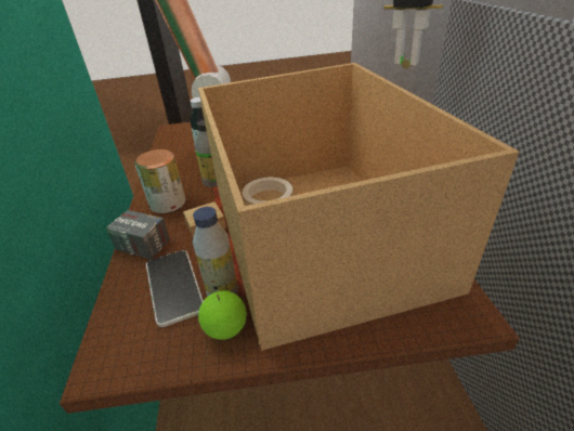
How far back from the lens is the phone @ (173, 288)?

553 millimeters

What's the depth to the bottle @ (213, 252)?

479 millimeters

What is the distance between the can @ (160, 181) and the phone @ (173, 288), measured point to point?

227 millimeters

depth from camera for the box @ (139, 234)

596 millimeters

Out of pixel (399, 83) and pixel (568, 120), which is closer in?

pixel (568, 120)

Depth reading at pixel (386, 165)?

662 millimeters

